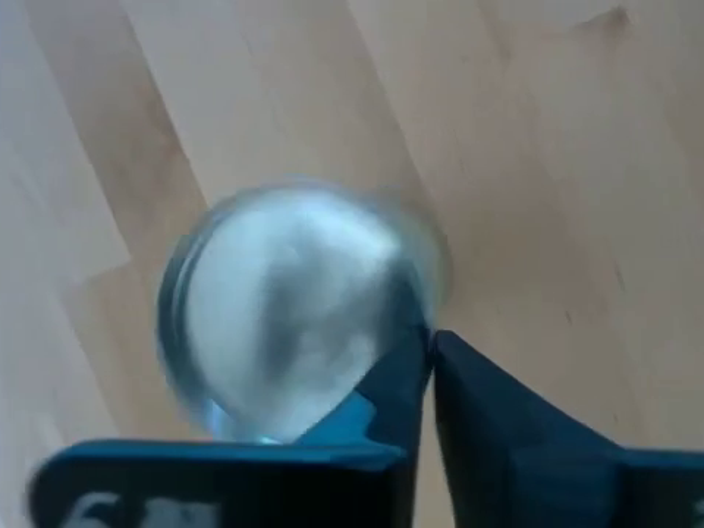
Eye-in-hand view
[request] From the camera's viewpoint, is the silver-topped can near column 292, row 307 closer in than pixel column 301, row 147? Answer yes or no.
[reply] Yes
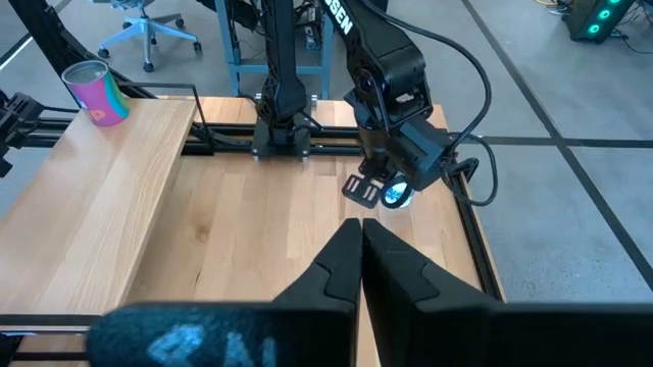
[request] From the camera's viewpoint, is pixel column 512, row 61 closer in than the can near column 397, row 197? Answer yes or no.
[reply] No
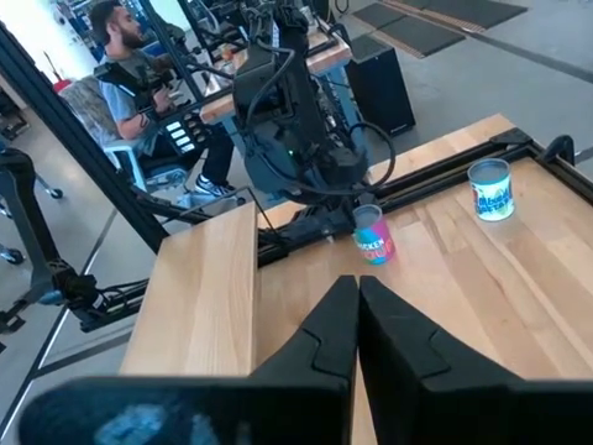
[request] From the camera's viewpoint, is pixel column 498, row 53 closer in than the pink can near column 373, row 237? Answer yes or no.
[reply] No
